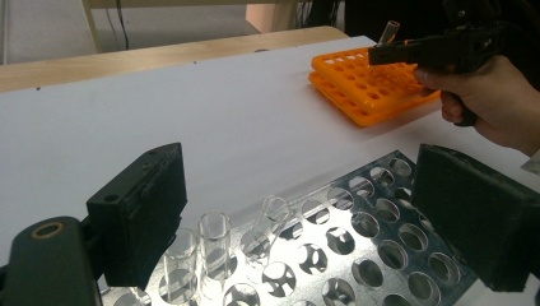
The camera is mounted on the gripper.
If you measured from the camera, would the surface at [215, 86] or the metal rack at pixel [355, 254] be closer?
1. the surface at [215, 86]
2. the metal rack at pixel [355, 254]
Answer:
2
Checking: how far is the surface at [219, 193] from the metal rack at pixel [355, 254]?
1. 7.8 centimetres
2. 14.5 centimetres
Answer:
2
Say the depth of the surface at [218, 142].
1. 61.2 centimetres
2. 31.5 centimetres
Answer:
2
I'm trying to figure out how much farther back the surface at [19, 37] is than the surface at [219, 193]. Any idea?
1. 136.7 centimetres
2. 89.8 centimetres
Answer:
1
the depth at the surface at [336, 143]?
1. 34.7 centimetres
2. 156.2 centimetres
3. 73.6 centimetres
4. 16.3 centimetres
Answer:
1
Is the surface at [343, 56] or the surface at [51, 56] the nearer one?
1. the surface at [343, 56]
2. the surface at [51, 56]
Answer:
1
